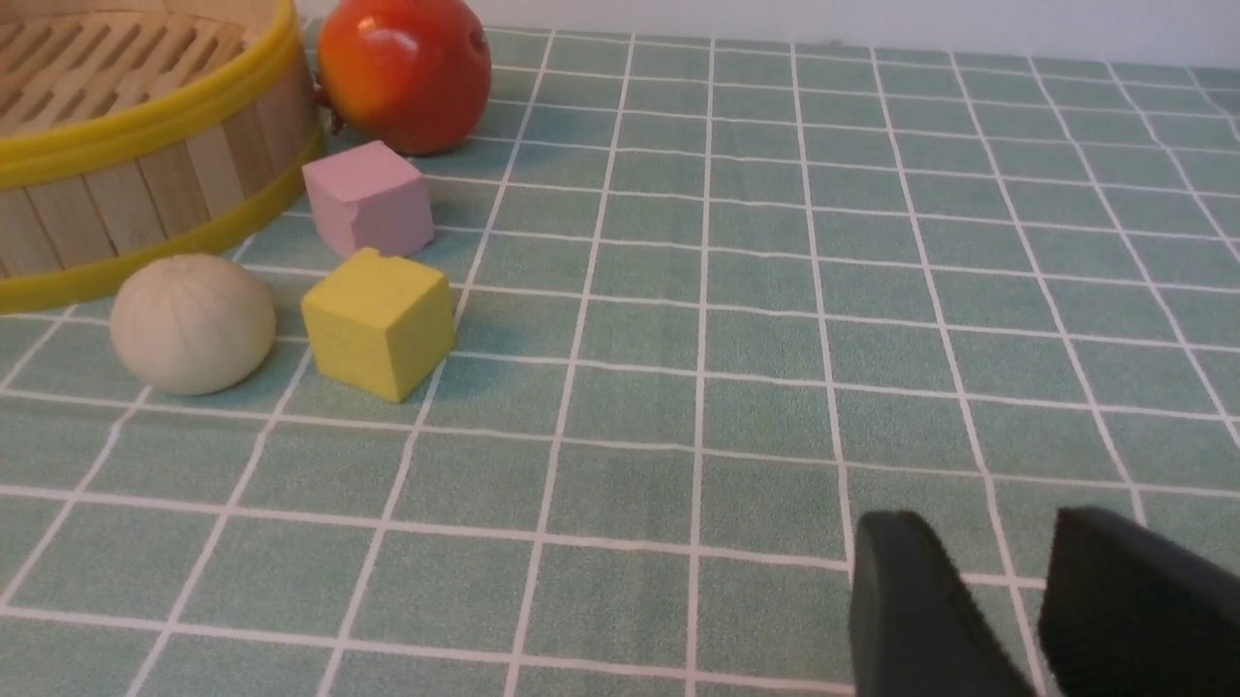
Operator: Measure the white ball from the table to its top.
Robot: 4.0cm.
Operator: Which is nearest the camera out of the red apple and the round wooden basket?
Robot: The round wooden basket.
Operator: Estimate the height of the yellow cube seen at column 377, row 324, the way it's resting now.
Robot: 3.5cm.
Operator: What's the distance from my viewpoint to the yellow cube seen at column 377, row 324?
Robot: 28.5cm.
